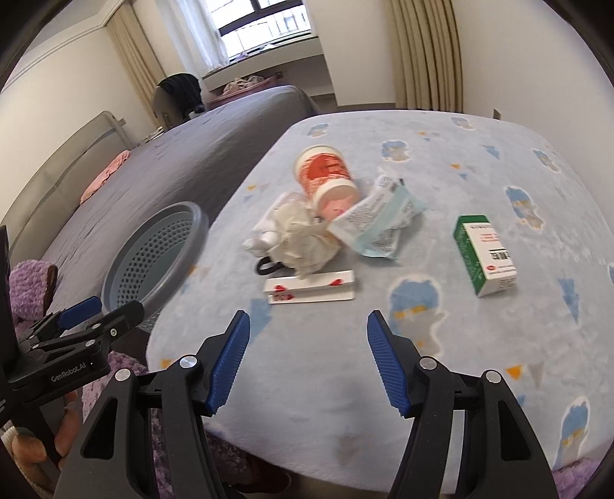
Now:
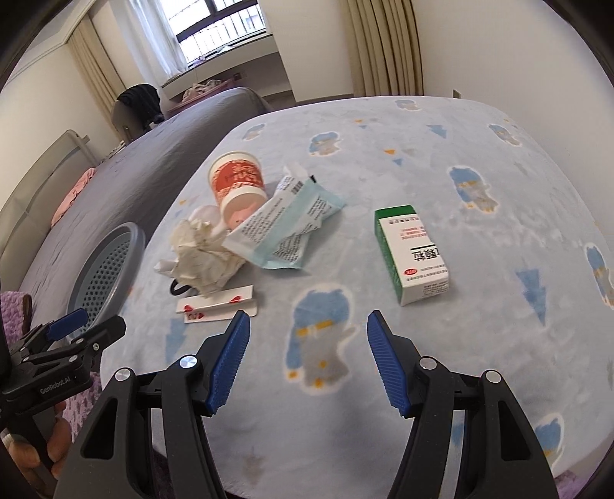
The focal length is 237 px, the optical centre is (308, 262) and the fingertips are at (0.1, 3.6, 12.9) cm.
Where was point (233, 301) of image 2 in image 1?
[334, 283]
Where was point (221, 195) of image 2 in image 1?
[316, 183]
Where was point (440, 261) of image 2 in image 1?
[510, 262]
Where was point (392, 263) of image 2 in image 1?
[476, 260]
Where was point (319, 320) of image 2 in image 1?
[414, 305]
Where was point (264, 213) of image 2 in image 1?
[368, 206]
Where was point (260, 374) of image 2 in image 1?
[360, 353]
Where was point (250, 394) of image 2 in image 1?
[347, 373]
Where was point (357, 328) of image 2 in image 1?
[446, 313]
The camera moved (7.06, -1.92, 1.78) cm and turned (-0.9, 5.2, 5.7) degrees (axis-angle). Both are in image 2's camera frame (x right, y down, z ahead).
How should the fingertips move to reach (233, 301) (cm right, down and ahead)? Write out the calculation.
In image 1: (334, 283)
Lens distortion: small
Corrected for the turn = (334, 283) rotated by (0.9, -5.2, -5.7) degrees = (314, 278)
Shift in x = 314 - 233 = 81 px
Pixels from centre = 314 - 308 = 6 px
Depth = (focal length * move right - pixels from centre * move ahead) / shift = (237 * 7.06 - 6 * 1.78) / 81 = (1673.22 - 10.68) / 81 = 1662.54 / 81 = 20.5 cm
Right of the camera ~ -6.8 cm
Down from the camera ~ 3.5 cm
From the fingertips = (right, down, depth) - fingertips = (-6.8, 3.5, 20.5) - (0.1, 3.6, 12.9) = (-6.9, -0.1, 7.6) cm
Would closing now pinch that exact spot? no
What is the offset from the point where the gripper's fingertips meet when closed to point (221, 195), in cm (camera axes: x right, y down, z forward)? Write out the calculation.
In image 1: (316, 183)
Lens distortion: too large to triangulate
Depth ~ 23.6 cm
Right of the camera ~ -9.4 cm
Down from the camera ~ -7.3 cm
From the fingertips = (right, down, depth) - fingertips = (-9.4, -7.3, 23.6) - (0.1, 3.6, 12.9) = (-9.5, -10.9, 10.7) cm
Would closing now pinch that exact spot? no
